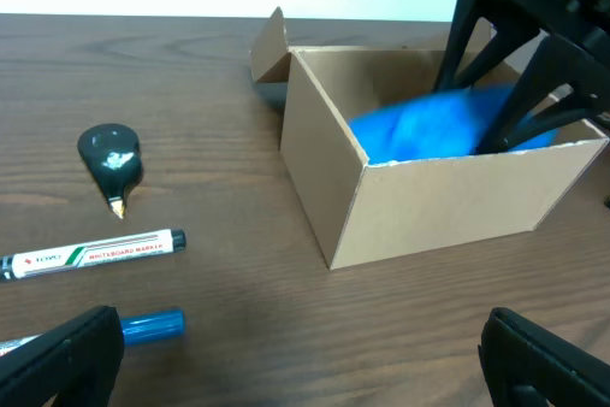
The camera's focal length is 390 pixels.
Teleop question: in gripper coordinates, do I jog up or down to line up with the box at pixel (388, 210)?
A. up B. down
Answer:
B
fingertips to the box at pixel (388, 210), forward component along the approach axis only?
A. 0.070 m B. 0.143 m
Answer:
B
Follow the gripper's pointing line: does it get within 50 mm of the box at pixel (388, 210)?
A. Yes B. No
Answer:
B
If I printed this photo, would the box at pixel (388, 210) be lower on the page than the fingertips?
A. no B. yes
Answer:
A
